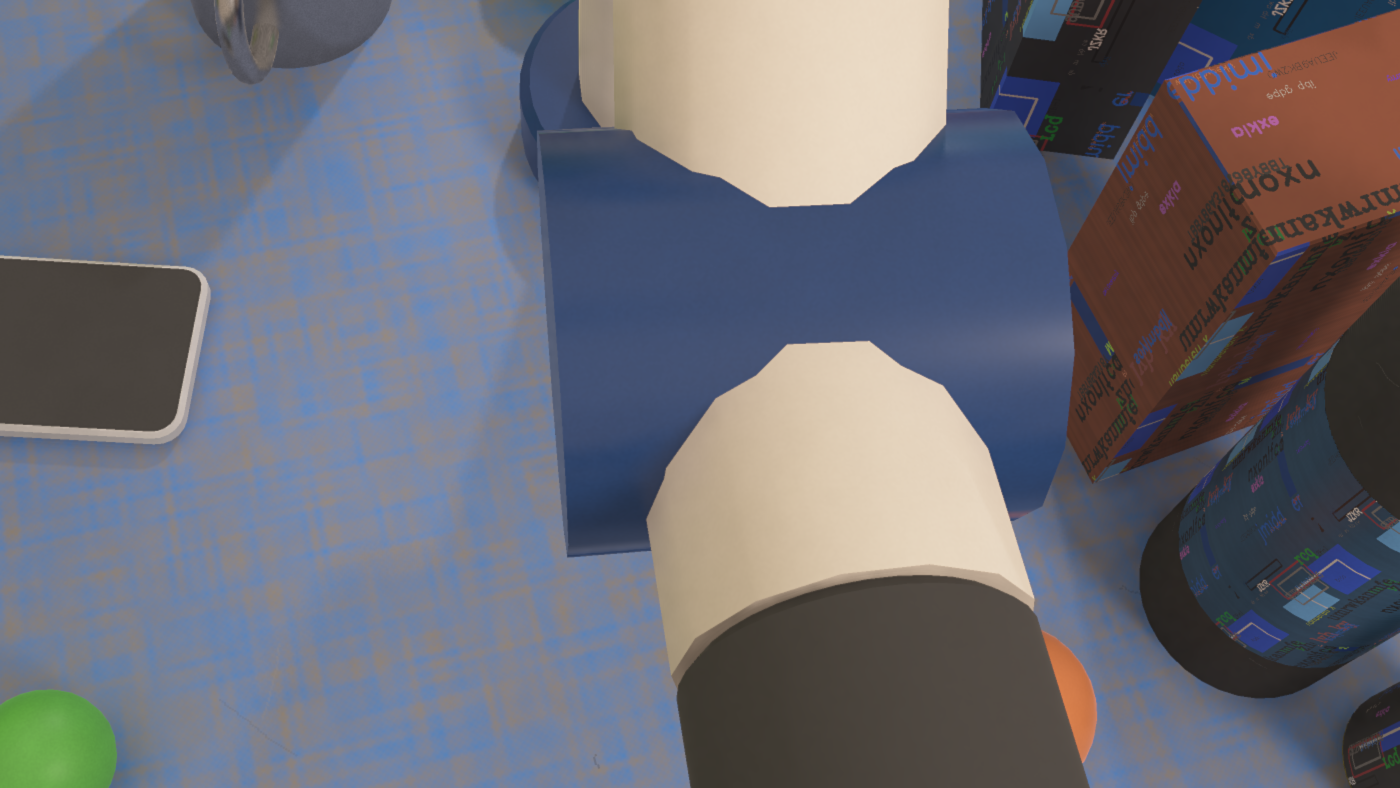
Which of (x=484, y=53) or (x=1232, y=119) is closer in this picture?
(x=1232, y=119)

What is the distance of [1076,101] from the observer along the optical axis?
0.59 metres

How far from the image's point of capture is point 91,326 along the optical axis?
548mm

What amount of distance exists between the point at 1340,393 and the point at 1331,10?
0.22 metres

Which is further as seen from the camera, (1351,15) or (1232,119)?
(1351,15)

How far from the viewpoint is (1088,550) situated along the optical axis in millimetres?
547

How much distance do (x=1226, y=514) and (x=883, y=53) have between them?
0.26m

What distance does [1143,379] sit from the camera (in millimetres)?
499

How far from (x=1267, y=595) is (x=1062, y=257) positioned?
0.794ft

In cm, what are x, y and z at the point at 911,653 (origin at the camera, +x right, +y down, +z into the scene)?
(3.2, 3.9, 22.7)

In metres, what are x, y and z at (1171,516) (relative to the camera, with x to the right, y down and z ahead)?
(0.164, 0.043, 0.528)

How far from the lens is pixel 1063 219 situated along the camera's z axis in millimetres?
608

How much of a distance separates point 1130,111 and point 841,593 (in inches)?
16.24

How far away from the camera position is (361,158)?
0.60 meters

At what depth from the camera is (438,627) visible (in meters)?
0.52

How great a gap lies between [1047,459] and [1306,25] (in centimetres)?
36.7

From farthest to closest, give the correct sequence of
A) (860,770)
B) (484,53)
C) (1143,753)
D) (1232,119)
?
(484,53)
(1143,753)
(1232,119)
(860,770)

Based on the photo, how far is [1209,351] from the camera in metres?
0.47

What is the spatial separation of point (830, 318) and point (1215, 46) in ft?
1.32

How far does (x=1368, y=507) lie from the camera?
15.77 inches

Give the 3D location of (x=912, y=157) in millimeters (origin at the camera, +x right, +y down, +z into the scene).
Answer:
(38, -42, 271)

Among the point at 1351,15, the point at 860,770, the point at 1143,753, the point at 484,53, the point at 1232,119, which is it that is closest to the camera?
the point at 860,770
